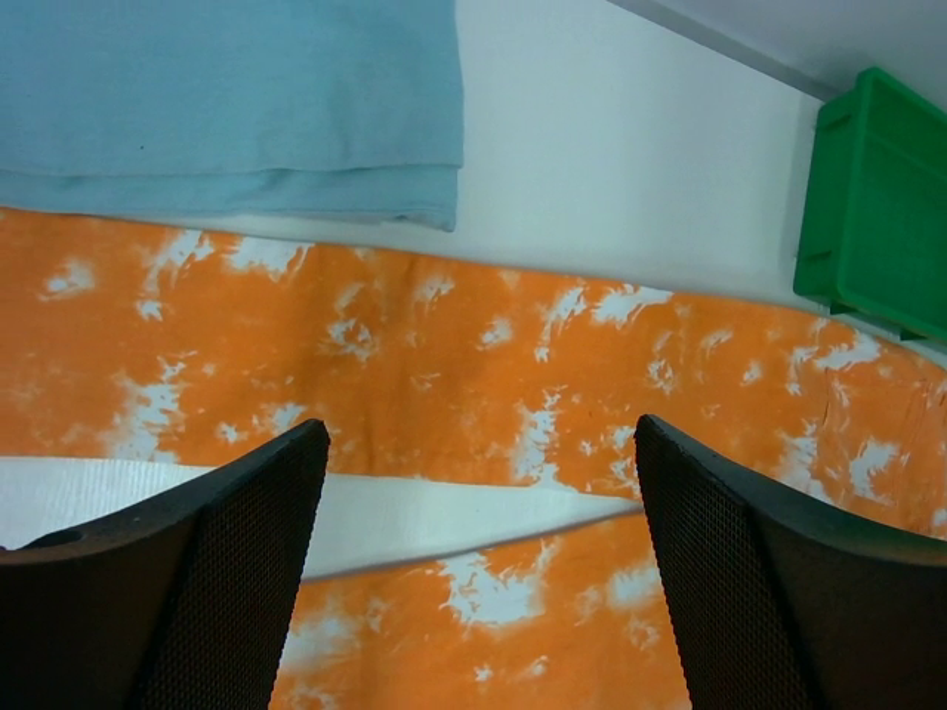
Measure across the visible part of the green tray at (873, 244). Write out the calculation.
Actual size ≈ 25.1 cm
Edges: (870, 70), (870, 318)
Size in the image = 318 − 70 = 248 px
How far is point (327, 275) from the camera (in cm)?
41.9
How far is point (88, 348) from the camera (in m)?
0.359
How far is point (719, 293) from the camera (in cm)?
57.1
